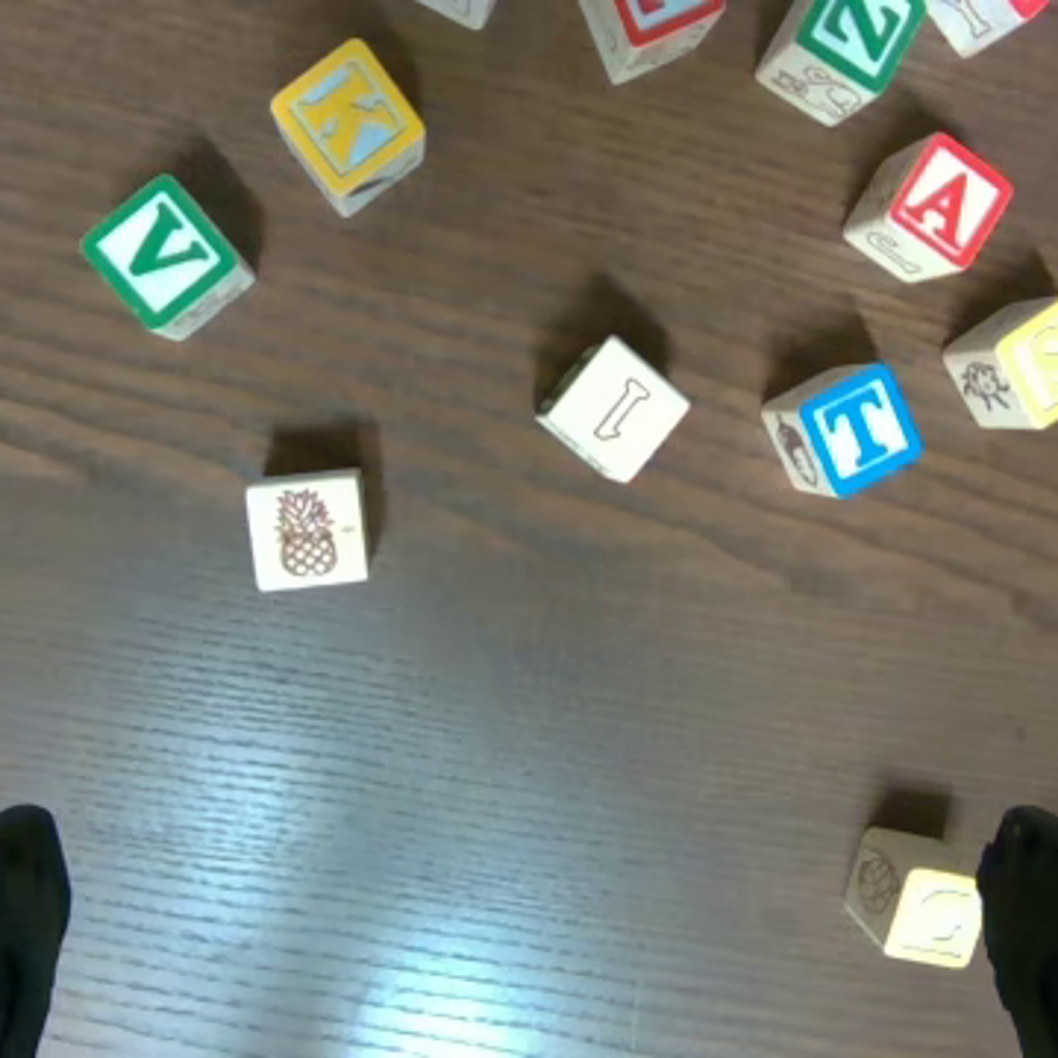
I need the width of the pineapple block at x=310, y=504.
approx. 3.1 centimetres
Where along the depth axis is the yellow block at x=1053, y=354, counting from the camera?
approx. 28.0 centimetres
